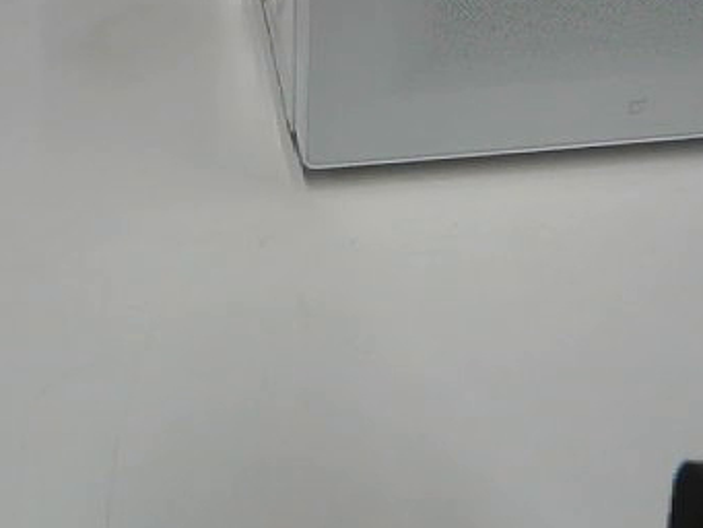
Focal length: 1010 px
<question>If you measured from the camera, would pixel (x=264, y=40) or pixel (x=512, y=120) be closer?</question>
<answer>pixel (x=512, y=120)</answer>
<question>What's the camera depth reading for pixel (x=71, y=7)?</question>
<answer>646 mm</answer>
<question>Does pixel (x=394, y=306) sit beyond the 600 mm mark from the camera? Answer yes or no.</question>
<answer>no</answer>
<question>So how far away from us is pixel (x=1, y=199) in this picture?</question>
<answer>522 mm</answer>
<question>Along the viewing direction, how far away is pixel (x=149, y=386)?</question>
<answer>445 mm</answer>
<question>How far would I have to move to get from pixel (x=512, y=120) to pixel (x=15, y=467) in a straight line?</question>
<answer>296 mm</answer>
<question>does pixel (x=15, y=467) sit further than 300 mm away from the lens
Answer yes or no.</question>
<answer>yes</answer>
